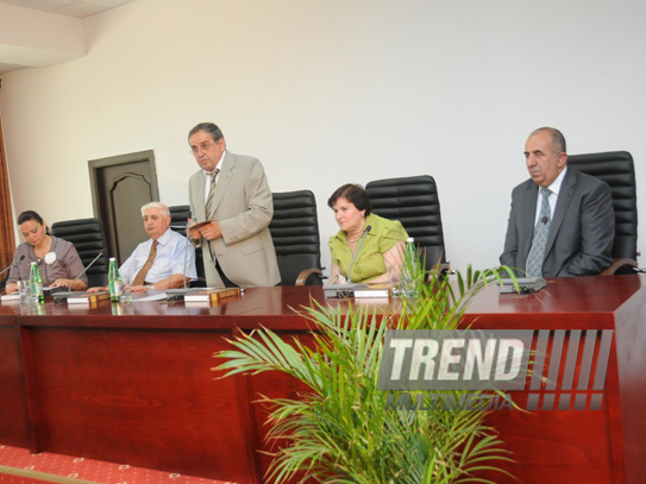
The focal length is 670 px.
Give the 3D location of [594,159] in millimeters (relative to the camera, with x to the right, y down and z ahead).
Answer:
(1218, -369, 2974)

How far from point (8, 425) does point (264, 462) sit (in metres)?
1.37

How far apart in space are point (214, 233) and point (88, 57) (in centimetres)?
366

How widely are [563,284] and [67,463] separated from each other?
1.95 metres

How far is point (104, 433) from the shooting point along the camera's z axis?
8.32 feet

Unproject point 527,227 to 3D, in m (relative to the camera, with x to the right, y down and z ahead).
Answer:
(0.88, -0.06, 2.86)

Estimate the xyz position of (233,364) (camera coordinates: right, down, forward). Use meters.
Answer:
(-0.21, 0.29, 1.56)

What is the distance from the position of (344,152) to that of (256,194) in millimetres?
1573

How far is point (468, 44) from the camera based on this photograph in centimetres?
419

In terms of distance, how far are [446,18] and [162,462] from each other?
10.5 ft

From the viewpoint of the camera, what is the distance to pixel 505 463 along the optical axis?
5.59 ft

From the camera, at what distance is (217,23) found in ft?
17.3

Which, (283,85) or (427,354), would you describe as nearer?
(427,354)

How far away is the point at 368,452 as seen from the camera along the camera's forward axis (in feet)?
4.60

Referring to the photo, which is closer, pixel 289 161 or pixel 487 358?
pixel 487 358

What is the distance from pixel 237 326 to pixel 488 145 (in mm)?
2634

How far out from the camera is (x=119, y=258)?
6181 millimetres

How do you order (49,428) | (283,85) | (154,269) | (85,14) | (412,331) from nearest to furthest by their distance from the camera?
1. (412,331)
2. (49,428)
3. (154,269)
4. (283,85)
5. (85,14)

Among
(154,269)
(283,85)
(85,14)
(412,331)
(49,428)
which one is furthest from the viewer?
(85,14)

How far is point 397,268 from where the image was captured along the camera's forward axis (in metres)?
2.45

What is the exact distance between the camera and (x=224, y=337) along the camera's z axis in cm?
209

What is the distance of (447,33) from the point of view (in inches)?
167

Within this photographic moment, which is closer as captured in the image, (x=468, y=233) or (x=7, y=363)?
(x=7, y=363)
